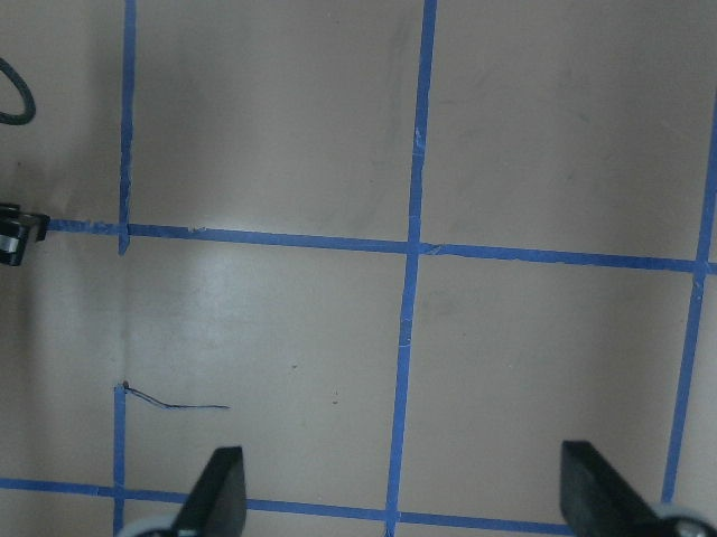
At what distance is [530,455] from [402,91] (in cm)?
33.0

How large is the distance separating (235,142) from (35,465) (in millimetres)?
347

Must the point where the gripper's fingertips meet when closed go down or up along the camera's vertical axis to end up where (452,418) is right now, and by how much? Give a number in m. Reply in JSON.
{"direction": "down", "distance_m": 0.073}

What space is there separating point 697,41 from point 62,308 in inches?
22.52

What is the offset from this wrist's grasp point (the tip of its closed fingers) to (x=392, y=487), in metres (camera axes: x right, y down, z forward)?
(0.016, 0.137, 0.302)

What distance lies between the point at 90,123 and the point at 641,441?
0.542 meters

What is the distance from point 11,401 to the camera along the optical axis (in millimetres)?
467

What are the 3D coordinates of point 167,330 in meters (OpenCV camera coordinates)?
(-0.168, 0.054, 0.454)

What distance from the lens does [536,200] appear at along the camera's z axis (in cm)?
42.9

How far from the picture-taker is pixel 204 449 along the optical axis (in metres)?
0.465

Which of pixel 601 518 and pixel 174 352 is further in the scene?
pixel 174 352

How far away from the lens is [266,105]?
1.406 feet

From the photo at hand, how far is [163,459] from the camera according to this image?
1.534ft

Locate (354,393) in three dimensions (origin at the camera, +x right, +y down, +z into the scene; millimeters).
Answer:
(-5, 109, 454)

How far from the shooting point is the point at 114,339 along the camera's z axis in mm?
457

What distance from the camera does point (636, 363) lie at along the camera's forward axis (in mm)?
442

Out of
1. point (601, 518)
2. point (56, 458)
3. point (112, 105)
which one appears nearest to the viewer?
point (601, 518)

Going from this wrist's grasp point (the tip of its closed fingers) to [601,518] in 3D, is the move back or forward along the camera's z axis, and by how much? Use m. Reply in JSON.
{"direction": "back", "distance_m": 0.040}

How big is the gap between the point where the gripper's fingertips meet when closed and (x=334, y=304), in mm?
289

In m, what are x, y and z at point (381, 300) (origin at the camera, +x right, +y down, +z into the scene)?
(0.018, 0.027, 0.444)

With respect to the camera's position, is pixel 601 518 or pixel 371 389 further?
pixel 371 389

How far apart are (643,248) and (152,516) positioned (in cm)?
49.0

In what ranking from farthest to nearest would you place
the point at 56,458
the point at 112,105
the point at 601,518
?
1. the point at 56,458
2. the point at 112,105
3. the point at 601,518

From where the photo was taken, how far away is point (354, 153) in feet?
1.412

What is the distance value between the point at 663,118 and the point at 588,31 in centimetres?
9.2

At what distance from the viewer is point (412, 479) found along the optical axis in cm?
46.1
